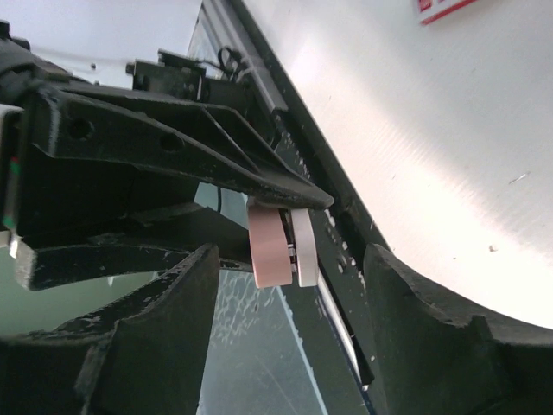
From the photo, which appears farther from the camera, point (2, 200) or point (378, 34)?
point (378, 34)

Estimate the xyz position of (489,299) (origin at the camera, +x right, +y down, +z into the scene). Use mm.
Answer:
(135, 58, 227)

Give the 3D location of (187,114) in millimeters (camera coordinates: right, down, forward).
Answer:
(-42, -44, 179)

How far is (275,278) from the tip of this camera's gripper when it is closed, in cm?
2.4

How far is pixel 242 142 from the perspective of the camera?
0.657 feet

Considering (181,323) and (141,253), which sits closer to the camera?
(181,323)

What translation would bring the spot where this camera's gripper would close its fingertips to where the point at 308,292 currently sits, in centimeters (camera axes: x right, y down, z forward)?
(2.7, 7.2, 23.8)

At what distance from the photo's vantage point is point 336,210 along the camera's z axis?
36.2 cm

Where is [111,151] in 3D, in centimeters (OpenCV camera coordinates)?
(-6.1, -2.1, 14.0)

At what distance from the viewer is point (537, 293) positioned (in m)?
0.204

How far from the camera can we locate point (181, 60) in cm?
42.8

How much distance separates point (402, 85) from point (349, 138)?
0.232ft

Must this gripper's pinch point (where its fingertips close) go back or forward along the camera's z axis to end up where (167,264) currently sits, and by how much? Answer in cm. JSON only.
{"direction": "forward", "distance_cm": 2.7}

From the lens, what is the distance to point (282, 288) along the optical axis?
1.409ft

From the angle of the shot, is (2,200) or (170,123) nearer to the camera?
(2,200)

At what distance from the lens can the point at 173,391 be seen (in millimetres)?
91

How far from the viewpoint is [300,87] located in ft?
1.366

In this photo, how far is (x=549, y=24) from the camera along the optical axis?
0.200 metres

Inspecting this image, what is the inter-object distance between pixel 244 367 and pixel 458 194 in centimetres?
38.5

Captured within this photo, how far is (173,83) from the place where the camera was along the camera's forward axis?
0.424 meters

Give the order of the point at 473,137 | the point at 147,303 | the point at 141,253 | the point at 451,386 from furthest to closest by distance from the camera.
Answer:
1. the point at 473,137
2. the point at 141,253
3. the point at 147,303
4. the point at 451,386

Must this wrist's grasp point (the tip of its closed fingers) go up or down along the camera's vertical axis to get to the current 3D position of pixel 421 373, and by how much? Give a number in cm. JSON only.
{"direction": "down", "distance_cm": 2.0}

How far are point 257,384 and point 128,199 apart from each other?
1.235 feet

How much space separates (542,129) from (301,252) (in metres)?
0.160

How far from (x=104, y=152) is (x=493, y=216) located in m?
0.220

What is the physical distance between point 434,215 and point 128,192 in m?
0.204

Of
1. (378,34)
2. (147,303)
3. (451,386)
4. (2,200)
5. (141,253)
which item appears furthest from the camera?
(378,34)
